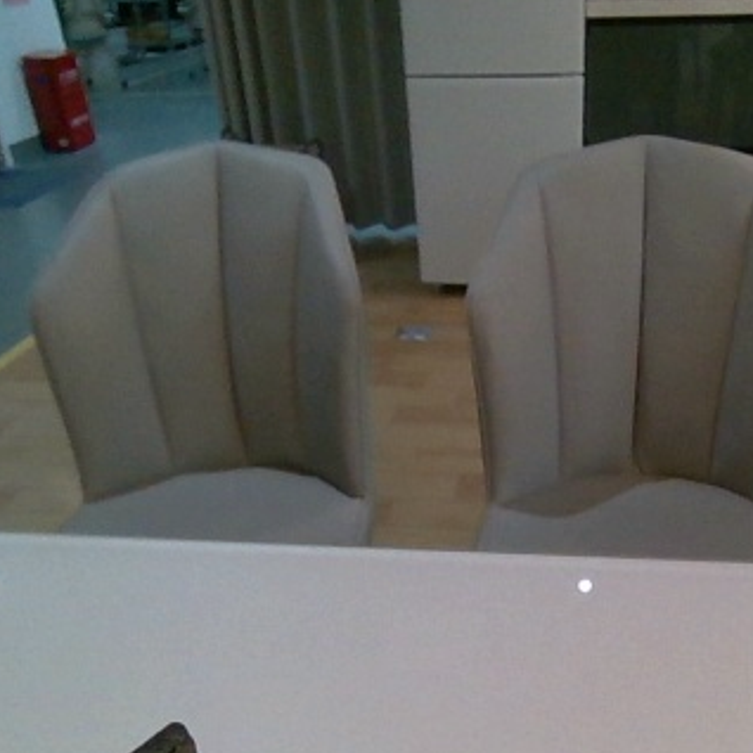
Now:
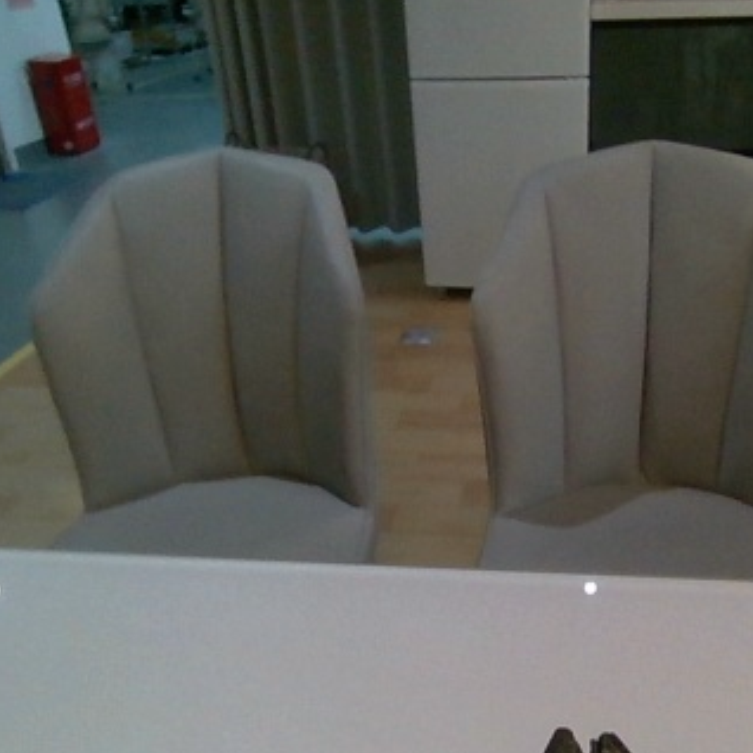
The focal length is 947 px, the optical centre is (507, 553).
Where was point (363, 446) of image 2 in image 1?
[360, 437]
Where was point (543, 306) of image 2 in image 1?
[538, 299]
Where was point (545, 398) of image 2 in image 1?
[540, 390]
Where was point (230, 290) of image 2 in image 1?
[229, 282]
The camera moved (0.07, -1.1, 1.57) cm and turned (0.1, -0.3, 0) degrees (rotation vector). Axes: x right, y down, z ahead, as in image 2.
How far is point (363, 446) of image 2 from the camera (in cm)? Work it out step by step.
Same point in image 1: (360, 437)
Lens distortion: small
Corrected for the turn = (360, 437) rotated by (-0.1, 0.3, 0) degrees = (365, 439)
Parallax in y = 439 - 446 = -7 px, too small to triangulate
Depth by eye ≈ 124.7 cm
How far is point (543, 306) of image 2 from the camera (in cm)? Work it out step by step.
Same point in image 1: (538, 299)
Lens distortion: small
Corrected for the turn = (538, 299) rotated by (-0.1, 0.3, 0) degrees = (543, 301)
Parallax in y = 301 - 306 = -5 px, too small to triangulate
Depth by eye ≈ 111.8 cm
